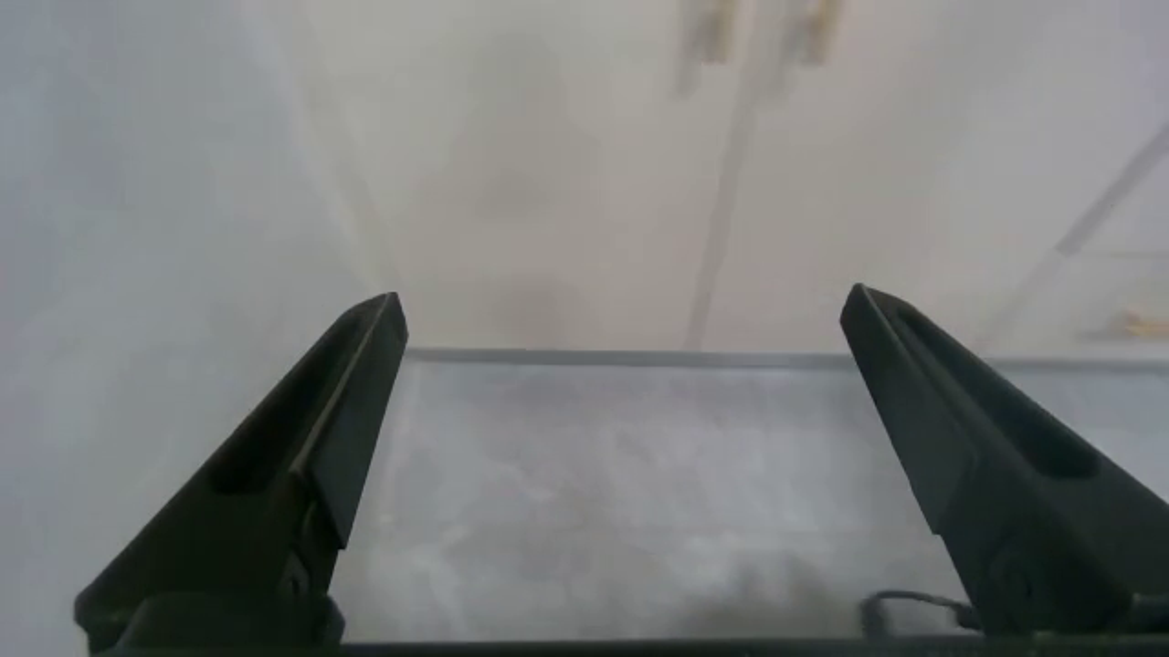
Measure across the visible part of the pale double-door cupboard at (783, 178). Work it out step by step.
Actual span ~ 80.0 cm
Edges: (337, 178), (1126, 178)
Apparent span = 1126 - 337 = 789 px
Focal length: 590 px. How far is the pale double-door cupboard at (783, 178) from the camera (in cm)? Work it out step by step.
Depth = focal length * actual span / apparent span = 590 * 80.0 / 789 = 59.8 cm
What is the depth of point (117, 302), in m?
0.372
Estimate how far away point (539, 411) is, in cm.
90.4
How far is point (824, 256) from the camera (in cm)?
67.3
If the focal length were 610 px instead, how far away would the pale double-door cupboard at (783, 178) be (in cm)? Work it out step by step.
Depth = focal length * actual span / apparent span = 610 * 80.0 / 789 = 61.9 cm
